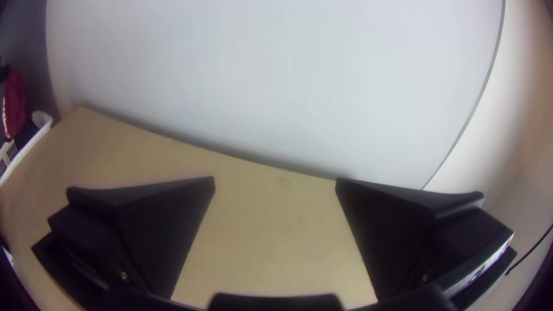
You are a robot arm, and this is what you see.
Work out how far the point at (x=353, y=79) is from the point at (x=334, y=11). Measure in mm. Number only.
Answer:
178
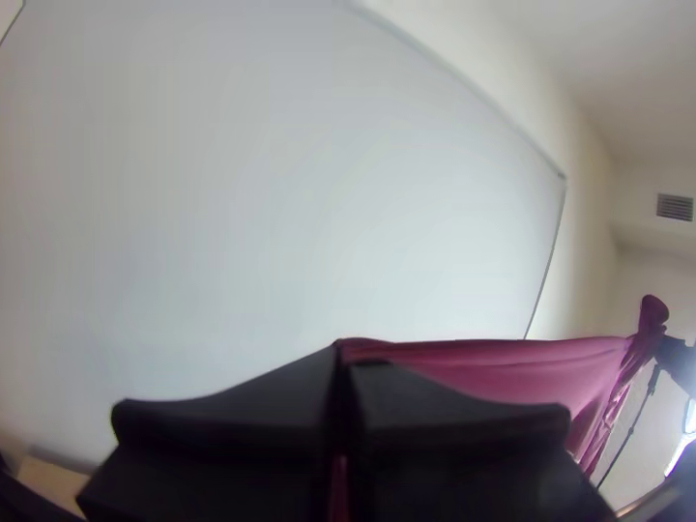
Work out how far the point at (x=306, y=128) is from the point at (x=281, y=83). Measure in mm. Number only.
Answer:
113
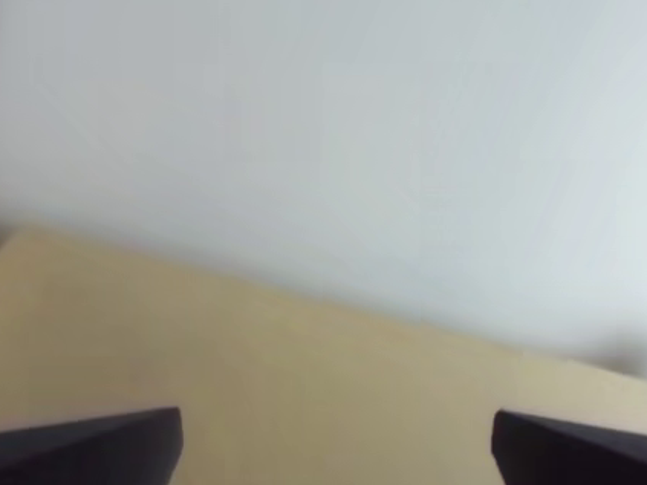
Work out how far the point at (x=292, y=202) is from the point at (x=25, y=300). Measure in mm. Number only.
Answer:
340
